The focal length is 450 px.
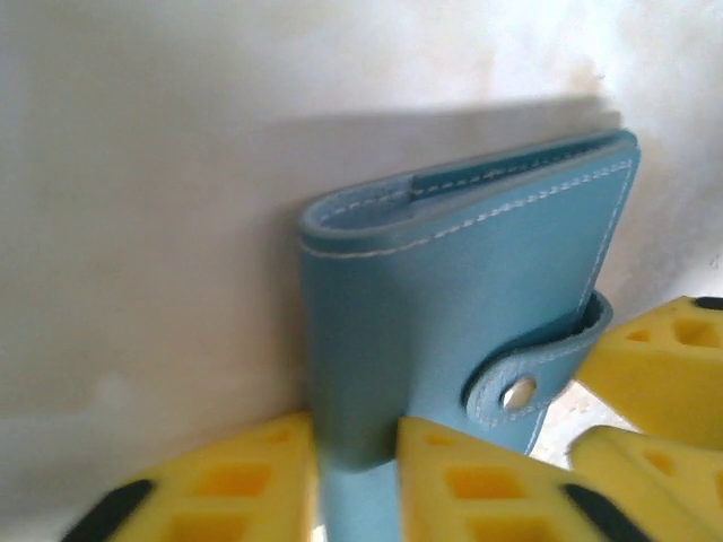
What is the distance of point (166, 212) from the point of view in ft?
0.190

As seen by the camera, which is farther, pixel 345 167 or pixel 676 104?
pixel 676 104

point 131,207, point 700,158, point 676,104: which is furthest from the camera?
point 700,158

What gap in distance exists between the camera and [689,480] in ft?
0.292

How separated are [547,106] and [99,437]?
9.8 centimetres

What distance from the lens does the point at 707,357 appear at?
0.111 metres

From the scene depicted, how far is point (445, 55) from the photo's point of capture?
0.067 metres

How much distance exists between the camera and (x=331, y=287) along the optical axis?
0.211ft

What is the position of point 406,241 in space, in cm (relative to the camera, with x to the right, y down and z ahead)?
(0.7, -0.5, 6.3)

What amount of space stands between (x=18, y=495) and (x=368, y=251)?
0.218ft

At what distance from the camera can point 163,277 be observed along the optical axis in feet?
0.205

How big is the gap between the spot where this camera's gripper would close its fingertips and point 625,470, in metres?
0.058

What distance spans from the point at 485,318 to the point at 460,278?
0.015 meters

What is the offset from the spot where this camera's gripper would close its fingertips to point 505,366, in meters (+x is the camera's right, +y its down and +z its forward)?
(0.031, -0.015, 0.000)

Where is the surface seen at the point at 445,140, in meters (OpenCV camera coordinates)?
(0.016, -0.023, 0.076)

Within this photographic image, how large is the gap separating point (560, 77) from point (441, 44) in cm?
3.1

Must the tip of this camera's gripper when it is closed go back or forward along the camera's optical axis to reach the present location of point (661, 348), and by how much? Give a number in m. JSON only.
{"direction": "forward", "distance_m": 0.023}

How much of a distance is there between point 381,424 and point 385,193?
43 millimetres

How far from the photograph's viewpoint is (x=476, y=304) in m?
0.081

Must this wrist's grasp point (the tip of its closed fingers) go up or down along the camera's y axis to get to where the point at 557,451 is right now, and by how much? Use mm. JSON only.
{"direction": "down", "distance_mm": 48}

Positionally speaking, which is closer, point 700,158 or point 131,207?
point 131,207

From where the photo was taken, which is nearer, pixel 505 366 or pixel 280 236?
pixel 280 236

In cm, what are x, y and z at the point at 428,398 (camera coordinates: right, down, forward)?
(1.5, 2.5, 8.8)

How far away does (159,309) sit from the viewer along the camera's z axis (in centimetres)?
6.5

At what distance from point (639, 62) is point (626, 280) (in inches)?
3.07

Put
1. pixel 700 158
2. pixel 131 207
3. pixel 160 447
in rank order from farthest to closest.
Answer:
pixel 700 158 → pixel 160 447 → pixel 131 207

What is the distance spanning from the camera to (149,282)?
0.062 metres
